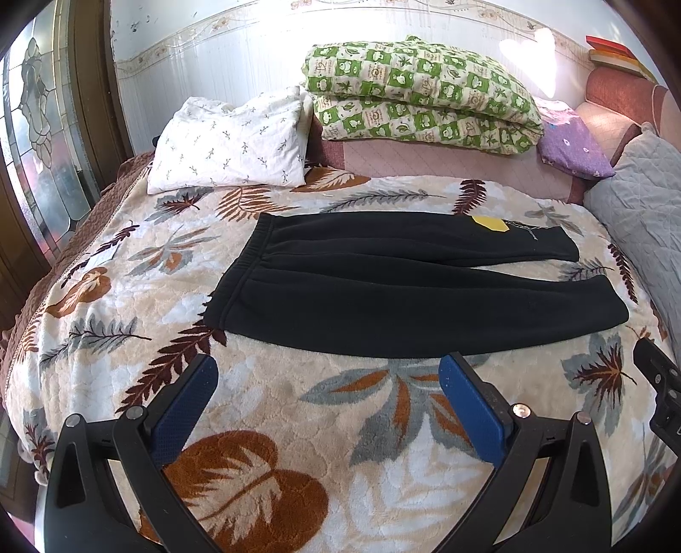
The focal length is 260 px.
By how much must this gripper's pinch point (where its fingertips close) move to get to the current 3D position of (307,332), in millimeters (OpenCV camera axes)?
(-19, 14, 106)

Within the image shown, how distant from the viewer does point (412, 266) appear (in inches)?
11.15

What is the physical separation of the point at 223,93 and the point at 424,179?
0.78 metres

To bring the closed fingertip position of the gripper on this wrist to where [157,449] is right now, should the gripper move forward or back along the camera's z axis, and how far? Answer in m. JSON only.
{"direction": "back", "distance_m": 0.076}

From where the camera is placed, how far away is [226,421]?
178 millimetres

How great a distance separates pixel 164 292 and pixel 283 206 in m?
0.26

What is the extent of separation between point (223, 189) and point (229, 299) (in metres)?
0.36

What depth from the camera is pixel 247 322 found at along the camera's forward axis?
241 mm

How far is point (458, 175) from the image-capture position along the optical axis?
518mm

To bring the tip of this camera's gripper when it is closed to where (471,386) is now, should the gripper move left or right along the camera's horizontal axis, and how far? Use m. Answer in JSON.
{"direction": "right", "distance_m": 0.054}

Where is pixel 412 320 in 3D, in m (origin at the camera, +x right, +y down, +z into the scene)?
(0.080, 0.039, 0.237)

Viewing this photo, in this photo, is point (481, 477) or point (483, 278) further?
point (483, 278)

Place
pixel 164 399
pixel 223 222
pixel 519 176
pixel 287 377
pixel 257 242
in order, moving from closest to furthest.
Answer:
pixel 164 399, pixel 287 377, pixel 257 242, pixel 223 222, pixel 519 176

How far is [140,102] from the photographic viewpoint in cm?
73.4

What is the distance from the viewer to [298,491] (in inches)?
5.42

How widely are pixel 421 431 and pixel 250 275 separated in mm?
230

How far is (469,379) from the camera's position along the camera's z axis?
0.09 meters

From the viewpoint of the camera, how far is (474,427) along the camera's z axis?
73mm

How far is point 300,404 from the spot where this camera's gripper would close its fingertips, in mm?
95

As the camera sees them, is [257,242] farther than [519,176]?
No

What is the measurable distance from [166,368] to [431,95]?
1.836 feet

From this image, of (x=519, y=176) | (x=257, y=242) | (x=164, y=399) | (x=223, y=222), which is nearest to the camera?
(x=164, y=399)

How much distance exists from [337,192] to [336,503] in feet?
1.58

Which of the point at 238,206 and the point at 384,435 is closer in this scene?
the point at 384,435

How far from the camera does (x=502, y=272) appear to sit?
0.30 metres

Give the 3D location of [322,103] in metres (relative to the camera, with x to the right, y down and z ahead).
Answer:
(-0.011, -0.375, 0.469)

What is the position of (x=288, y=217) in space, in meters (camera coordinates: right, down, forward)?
(-0.061, -0.095, 0.397)
